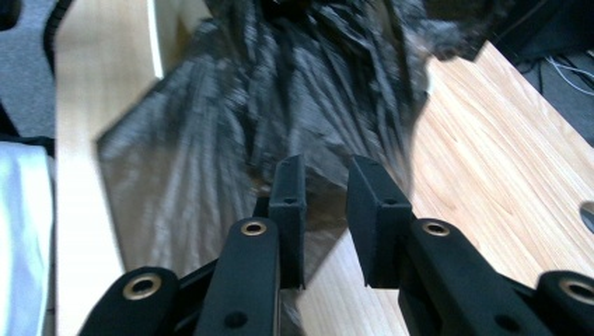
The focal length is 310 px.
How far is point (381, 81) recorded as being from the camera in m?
0.164

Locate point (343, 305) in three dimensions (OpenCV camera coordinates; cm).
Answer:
(3.8, 11.2, 24.5)

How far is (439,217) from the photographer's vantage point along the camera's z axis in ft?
0.992

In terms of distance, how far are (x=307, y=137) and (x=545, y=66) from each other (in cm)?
203.2

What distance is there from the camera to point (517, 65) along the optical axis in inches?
59.21

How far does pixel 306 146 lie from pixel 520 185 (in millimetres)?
309

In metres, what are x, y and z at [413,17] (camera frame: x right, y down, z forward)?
(0.062, -0.080, 0.160)

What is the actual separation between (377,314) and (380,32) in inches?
8.28

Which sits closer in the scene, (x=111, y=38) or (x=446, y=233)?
(x=446, y=233)

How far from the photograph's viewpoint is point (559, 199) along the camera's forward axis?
34.1 centimetres

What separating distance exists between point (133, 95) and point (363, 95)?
0.853 ft

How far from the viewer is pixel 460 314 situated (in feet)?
0.161

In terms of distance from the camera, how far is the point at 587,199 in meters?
0.347

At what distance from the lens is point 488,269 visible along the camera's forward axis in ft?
0.189

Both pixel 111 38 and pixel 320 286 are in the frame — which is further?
pixel 111 38

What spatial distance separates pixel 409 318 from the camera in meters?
0.069

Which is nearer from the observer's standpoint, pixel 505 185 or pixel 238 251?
pixel 238 251
